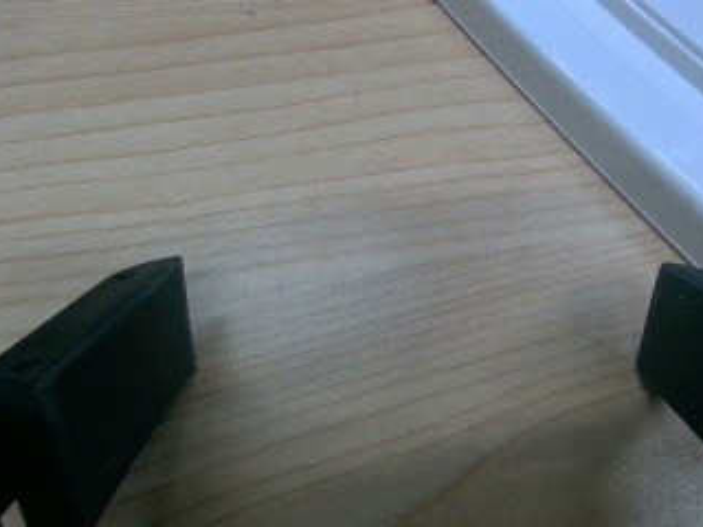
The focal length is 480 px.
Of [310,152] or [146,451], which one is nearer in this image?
[146,451]

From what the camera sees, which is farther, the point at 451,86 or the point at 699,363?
the point at 451,86

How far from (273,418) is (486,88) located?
0.339ft

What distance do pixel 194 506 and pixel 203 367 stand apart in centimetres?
2.7

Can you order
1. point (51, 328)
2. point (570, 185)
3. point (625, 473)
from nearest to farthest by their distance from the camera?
point (51, 328) → point (625, 473) → point (570, 185)

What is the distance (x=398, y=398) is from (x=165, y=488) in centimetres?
4.9

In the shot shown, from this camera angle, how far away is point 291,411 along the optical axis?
99mm

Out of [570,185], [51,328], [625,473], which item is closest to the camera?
[51,328]

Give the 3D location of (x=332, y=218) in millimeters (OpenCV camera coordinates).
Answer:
(-4, -11, 117)

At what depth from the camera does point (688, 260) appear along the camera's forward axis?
0.111m

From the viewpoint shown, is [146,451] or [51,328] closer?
[51,328]

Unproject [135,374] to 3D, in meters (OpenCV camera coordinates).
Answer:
(-0.033, 0.017, 0.073)

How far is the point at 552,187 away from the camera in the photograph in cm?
11.9

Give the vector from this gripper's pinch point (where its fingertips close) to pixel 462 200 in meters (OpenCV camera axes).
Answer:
(0.013, -0.023, 0.005)

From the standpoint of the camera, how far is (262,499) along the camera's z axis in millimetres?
92

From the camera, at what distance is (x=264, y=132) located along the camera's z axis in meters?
0.129

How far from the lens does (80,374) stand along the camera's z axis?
62mm

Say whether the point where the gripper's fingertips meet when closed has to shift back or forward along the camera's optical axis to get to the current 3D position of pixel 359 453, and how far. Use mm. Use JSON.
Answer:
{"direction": "back", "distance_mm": 18}

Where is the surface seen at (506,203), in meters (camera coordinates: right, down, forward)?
(0.039, -0.015, 0.118)

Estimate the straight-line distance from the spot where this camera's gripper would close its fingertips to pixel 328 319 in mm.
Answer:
21

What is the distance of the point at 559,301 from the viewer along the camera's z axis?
10.7 cm

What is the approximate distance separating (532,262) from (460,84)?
0.186 ft

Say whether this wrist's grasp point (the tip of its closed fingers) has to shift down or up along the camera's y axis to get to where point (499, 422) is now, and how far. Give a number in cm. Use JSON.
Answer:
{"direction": "down", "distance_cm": 2.5}

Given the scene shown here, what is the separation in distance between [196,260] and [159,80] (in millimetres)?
59

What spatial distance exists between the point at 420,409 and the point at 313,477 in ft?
0.082

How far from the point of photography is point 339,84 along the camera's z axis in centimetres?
13.5

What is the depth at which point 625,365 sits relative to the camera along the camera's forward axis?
0.328ft
